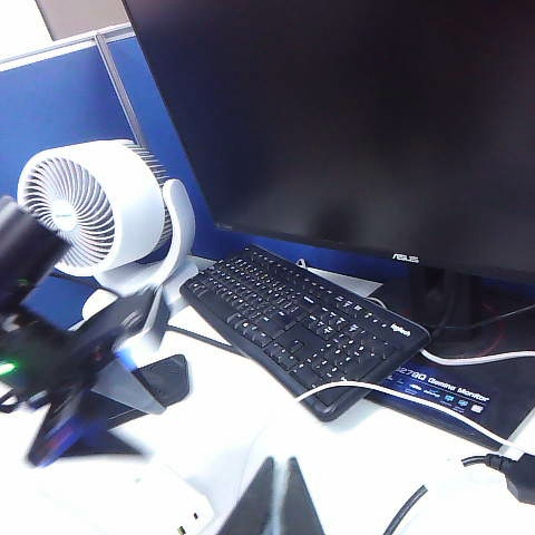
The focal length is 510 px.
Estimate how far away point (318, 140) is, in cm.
48.4
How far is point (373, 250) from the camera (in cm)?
52.4
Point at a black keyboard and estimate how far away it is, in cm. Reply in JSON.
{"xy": [314, 333], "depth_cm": 60.1}
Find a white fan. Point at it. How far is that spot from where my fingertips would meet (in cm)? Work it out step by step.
Where the fingertips would meet: pixel (280, 463), depth ≈ 9.6 cm
White fan: pixel (104, 194), depth ≈ 75.7 cm
Ahead = object depth − fingertip depth = 75.7 − 9.6 = 66.1 cm
Right of the fingertips ≈ -32.3 cm
Down from the fingertips ≈ -14.3 cm
Total distance = √(ahead² + right² + down²) = √(66.1² + (-32.3)² + (-14.3)²) = 74.9 cm
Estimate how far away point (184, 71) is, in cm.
55.0
